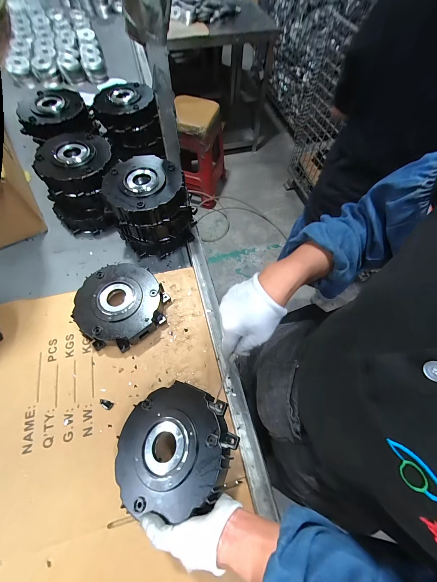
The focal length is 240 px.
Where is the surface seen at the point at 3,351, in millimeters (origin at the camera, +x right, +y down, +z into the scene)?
(-426, 121, 472)

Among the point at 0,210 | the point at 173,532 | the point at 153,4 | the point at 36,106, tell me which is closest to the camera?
the point at 173,532

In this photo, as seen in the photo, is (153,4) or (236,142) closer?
(153,4)

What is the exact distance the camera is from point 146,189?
1.664 feet

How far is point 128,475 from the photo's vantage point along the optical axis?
344 mm

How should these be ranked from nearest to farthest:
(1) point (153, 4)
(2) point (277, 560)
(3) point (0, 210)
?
(2) point (277, 560), (1) point (153, 4), (3) point (0, 210)

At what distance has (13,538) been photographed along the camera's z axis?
36.0 centimetres

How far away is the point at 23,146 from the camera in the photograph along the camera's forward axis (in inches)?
30.65

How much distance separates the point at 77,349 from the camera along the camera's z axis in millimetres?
483

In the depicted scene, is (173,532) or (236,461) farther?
(236,461)

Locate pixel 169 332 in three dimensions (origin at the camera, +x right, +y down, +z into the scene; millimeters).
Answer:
(-105, 89, 509)

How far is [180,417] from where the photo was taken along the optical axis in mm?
365

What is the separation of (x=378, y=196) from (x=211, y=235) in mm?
1438

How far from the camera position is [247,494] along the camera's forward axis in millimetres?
387

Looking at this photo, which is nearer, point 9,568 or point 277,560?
point 277,560

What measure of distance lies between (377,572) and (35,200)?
3.109 ft

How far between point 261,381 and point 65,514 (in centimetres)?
36.9

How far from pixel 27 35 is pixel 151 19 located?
1014 mm

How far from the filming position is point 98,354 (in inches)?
18.89

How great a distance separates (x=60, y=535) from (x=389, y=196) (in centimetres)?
65.0

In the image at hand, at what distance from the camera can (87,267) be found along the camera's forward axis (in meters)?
0.586

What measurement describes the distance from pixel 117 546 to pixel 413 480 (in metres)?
0.436

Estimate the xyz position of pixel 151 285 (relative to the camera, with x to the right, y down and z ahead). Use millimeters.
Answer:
(-141, -12, 500)
